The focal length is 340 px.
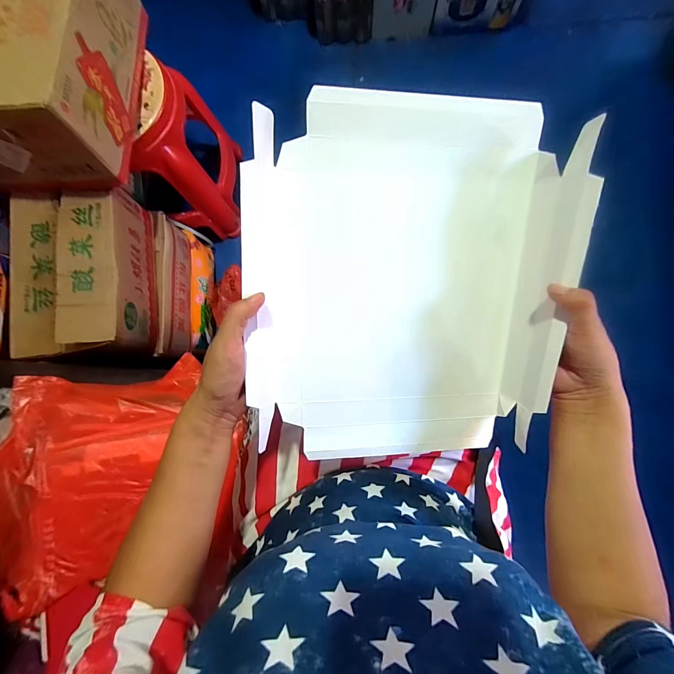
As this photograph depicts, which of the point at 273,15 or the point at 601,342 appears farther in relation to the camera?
the point at 273,15

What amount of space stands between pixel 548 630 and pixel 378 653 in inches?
4.75

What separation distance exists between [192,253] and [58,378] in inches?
22.48

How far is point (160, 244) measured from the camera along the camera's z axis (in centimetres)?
88.2

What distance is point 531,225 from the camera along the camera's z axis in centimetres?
35.5

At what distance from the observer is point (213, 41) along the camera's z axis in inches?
51.32

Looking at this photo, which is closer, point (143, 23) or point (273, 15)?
point (143, 23)

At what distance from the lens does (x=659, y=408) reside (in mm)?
1174

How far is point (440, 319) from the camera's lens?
367mm

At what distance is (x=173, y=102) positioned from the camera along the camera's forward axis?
0.82m

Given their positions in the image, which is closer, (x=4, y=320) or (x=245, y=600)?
(x=245, y=600)

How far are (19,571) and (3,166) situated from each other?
72.2 cm

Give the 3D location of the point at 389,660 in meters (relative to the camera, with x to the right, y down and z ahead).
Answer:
(0.031, 0.193, 0.201)

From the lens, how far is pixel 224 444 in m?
0.34

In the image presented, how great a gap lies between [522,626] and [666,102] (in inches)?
64.12

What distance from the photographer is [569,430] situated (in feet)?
1.11

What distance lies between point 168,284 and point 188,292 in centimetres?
9.6

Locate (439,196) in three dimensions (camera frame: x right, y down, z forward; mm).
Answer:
(103, -142, 340)

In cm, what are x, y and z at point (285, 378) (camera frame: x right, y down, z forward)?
(-5.3, 4.3, 34.9)

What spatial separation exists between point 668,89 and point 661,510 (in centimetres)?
142.9

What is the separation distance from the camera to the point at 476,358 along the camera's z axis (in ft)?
1.26

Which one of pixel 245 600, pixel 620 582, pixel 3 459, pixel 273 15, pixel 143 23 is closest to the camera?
pixel 245 600

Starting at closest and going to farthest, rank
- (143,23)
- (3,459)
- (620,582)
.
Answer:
(620,582) → (3,459) → (143,23)
